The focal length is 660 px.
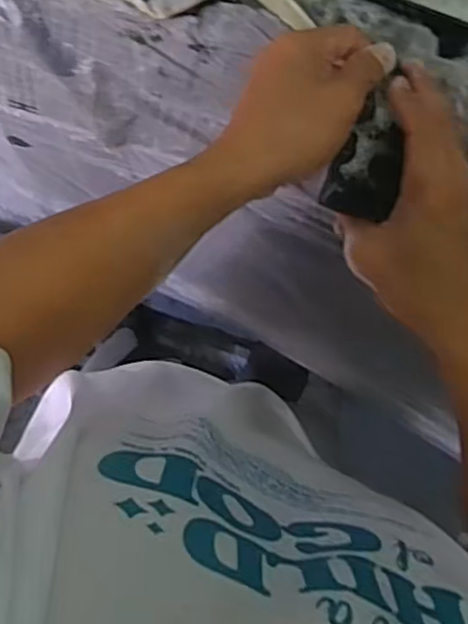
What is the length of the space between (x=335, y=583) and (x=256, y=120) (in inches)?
9.14

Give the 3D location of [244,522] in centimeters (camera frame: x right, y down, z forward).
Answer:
(0.1, 8.6, 31.4)

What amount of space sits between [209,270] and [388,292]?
2.174 feet

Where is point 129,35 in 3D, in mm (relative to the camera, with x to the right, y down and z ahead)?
(-88, -238, 525)

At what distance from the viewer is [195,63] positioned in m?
0.55

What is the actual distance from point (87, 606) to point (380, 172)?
0.32 m

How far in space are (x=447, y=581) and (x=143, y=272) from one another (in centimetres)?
20.3

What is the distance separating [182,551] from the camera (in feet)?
0.84

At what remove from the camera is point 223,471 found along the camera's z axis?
35.6cm

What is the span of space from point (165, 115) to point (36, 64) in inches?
5.44

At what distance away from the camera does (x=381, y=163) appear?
17.29 inches

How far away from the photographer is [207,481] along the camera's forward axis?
32.6 cm

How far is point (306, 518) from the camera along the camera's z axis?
35.9cm

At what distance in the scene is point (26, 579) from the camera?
0.701ft

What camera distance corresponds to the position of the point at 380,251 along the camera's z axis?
43.7cm

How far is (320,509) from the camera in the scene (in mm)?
382

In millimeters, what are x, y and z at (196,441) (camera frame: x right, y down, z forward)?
(-22, 63, 363)
